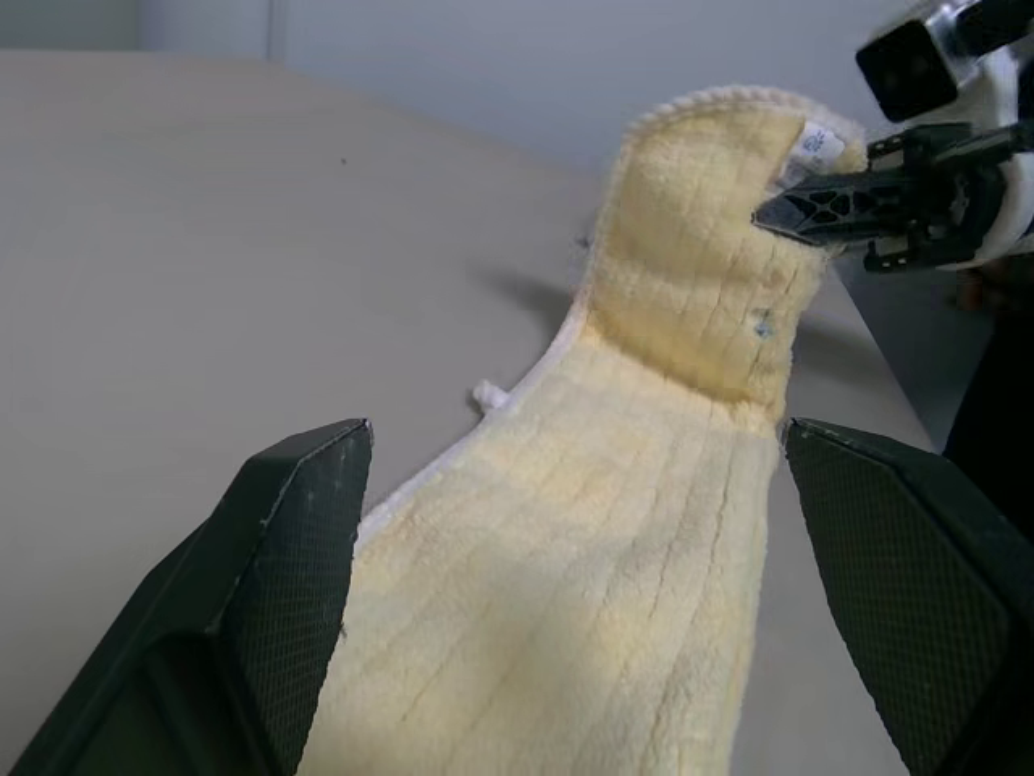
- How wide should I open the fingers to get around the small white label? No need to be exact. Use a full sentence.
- The breadth of the small white label is about 2 cm.
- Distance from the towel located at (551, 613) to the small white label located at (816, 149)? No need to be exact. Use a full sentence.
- A straight line from the small white label located at (816, 149) to the towel located at (551, 613) would be 23 cm long.
